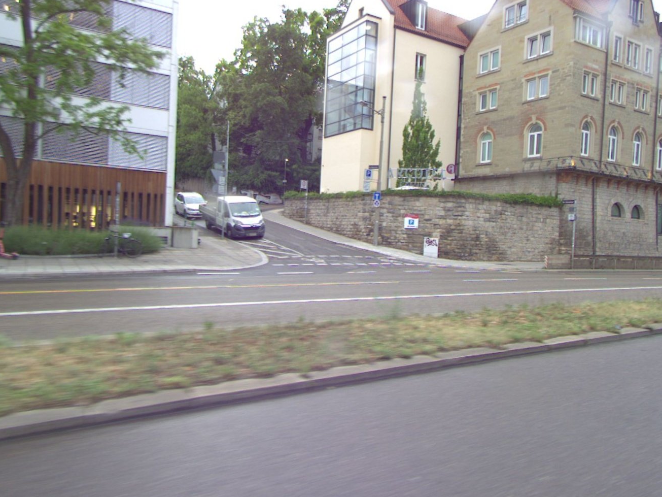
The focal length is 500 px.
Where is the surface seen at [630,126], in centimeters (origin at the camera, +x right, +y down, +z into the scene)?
(2226, -880, 3892)

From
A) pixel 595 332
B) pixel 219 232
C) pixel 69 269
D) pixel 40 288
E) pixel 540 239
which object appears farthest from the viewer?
pixel 540 239

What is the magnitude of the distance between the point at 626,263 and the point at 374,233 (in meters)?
15.6

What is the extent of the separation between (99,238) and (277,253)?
782 cm

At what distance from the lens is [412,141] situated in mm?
34503

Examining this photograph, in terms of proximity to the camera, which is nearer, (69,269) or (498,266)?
(69,269)

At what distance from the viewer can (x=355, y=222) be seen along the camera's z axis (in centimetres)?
3194

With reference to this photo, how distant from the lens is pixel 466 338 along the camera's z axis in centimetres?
678

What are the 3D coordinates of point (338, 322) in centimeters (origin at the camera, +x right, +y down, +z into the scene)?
(10, 101, 715)

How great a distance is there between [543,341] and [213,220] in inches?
976

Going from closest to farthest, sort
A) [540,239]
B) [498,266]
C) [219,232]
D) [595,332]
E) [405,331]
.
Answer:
[405,331], [595,332], [498,266], [219,232], [540,239]

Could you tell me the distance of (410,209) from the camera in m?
30.0

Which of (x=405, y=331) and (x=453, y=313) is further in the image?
(x=453, y=313)

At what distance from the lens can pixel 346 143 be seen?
4057 cm

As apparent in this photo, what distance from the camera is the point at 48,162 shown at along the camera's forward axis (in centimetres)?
2417

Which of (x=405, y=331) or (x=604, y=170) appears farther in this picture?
(x=604, y=170)

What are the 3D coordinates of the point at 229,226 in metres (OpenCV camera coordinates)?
(-5.73, -1.18, 27.62)

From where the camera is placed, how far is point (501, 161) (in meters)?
39.0

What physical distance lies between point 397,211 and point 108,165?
16584 mm

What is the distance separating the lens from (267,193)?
5240 cm

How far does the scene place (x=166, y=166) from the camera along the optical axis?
27407 mm

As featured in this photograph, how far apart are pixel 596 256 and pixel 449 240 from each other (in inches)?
332

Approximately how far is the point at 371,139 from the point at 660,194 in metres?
23.4
